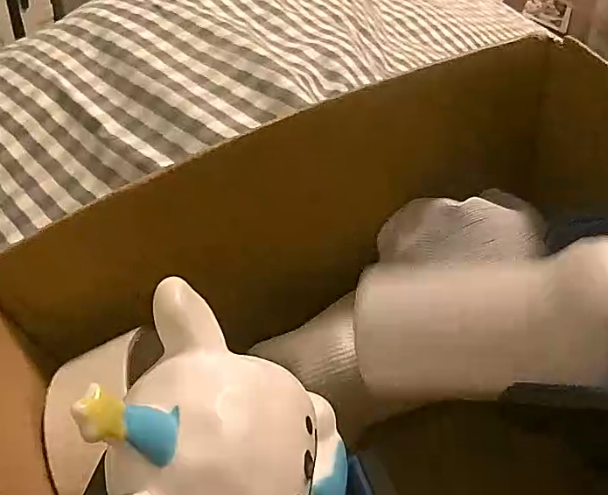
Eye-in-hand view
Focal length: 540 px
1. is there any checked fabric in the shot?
Yes, there's checked fabric behind the box.
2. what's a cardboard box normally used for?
Storing or shipping things.
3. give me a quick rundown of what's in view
An open cardboard box holds a white cartoon-like figurine with a blue and yellow piece on its head, plus some white items, one of them a blurry cylinder shape. Behind the box is a checkered cloth in grey and white.
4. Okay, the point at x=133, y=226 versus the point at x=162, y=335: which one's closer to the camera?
The point at x=162, y=335 is nearer.
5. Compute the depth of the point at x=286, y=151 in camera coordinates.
Approximately 15.8cm.
